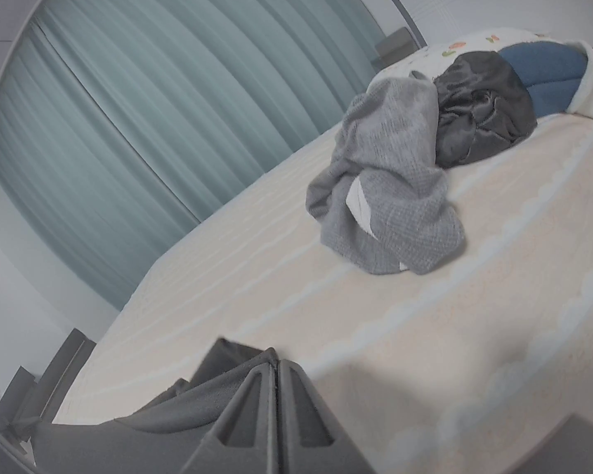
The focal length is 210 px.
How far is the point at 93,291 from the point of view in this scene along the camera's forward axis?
5.314 ft

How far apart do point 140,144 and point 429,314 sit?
1550 mm

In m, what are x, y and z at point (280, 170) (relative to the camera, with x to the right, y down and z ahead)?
(-0.060, -0.265, 0.834)

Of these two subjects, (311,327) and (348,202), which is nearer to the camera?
(311,327)

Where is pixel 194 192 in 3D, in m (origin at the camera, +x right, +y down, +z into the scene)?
(-0.641, -0.296, 1.263)

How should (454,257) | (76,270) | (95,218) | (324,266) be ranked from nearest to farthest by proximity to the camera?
(454,257) < (324,266) < (95,218) < (76,270)

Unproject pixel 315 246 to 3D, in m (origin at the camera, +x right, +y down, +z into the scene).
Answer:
(0.024, 0.011, 0.271)

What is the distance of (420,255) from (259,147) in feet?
3.981

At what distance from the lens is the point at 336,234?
8.11 inches

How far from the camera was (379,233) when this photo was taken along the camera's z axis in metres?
0.170

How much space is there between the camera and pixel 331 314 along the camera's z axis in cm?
17.5

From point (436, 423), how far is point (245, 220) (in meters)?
0.549

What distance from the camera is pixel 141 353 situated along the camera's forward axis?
1.073ft

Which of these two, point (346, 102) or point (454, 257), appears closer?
point (454, 257)

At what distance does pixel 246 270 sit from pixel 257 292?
7.8cm

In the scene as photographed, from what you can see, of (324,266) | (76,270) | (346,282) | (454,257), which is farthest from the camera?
(76,270)

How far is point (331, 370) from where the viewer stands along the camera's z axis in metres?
0.135

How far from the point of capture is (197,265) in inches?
20.46

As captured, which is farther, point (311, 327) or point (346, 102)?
point (346, 102)

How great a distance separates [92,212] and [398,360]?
1.992 metres

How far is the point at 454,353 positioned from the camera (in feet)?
0.326

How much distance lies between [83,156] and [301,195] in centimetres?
166.3

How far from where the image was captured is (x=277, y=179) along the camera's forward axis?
2.402 feet
